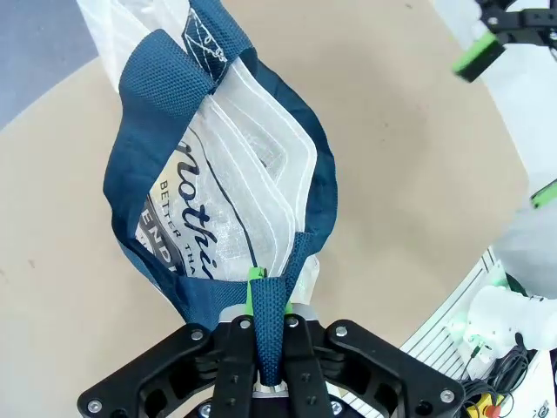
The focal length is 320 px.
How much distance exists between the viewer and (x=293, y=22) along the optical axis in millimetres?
416

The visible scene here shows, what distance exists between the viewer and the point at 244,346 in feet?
0.319

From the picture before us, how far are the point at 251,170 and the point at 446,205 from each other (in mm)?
441

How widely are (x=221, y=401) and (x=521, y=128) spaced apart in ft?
2.297

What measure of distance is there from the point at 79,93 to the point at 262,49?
26.0 cm

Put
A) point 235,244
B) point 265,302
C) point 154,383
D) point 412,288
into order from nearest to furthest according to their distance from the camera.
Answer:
point 154,383, point 265,302, point 235,244, point 412,288

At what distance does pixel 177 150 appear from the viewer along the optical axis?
0.143 m

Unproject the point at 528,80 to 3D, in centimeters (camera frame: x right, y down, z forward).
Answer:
(48.2, -25.4, 42.7)

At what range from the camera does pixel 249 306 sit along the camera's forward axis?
12.0 centimetres

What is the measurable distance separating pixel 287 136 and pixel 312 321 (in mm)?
73

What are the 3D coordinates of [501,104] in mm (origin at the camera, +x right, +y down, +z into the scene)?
(462, -223, 507)

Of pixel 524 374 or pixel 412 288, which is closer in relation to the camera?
pixel 412 288

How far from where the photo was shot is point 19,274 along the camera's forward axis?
1.022 feet

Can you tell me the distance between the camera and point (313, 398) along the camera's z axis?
0.076m

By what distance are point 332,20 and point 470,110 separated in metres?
0.301

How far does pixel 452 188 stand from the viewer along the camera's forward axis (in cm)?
46.6

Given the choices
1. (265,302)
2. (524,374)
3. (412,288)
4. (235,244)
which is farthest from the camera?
(524,374)

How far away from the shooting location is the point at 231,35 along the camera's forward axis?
112mm

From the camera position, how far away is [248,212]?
0.433ft

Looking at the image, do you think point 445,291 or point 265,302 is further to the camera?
point 445,291

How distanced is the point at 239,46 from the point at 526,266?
834 millimetres

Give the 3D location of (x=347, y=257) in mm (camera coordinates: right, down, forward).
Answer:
(94, 60, 417)

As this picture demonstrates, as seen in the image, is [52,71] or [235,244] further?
[52,71]
